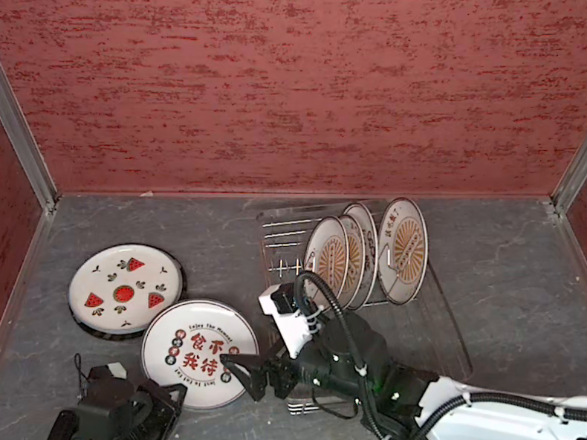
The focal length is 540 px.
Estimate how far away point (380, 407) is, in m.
0.626
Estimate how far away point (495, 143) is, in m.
1.179
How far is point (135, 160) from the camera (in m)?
1.209
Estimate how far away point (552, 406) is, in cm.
50.7
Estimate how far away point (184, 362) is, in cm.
88.6
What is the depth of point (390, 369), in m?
0.652
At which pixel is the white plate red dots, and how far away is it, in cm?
(354, 210), 101.5 cm
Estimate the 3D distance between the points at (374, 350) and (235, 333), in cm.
38.1
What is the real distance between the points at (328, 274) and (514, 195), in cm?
57.2
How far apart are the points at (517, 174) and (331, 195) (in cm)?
42.9
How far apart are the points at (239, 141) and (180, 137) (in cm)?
12.6
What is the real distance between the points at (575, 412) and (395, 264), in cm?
57.6
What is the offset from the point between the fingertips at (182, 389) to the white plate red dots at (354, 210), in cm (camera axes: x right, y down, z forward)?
29.6, -29.6, 15.6
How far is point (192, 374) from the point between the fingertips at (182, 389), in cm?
3.2
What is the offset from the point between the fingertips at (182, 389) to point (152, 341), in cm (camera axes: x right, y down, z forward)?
-5.5, -7.1, 3.0
